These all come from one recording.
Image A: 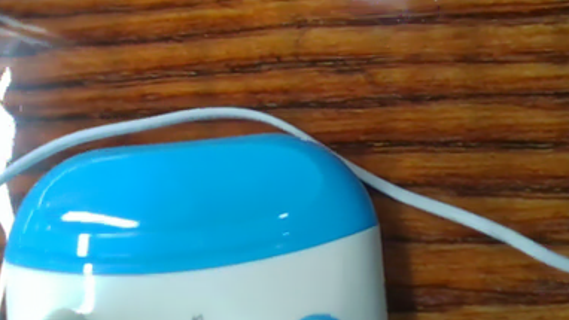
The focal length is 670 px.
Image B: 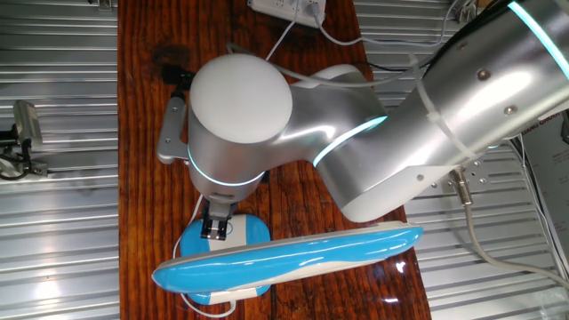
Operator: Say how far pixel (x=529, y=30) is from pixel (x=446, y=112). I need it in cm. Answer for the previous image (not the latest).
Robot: 4.9
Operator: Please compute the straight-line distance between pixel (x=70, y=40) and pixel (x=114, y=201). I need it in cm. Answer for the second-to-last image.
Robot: 8.3
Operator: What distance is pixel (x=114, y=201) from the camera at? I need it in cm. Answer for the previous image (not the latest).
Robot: 27.1
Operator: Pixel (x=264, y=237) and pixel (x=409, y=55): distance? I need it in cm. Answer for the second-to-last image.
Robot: 10.1
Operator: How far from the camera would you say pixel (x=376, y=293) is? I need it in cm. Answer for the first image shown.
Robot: 26.3
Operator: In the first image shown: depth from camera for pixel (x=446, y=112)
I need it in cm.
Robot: 28.3
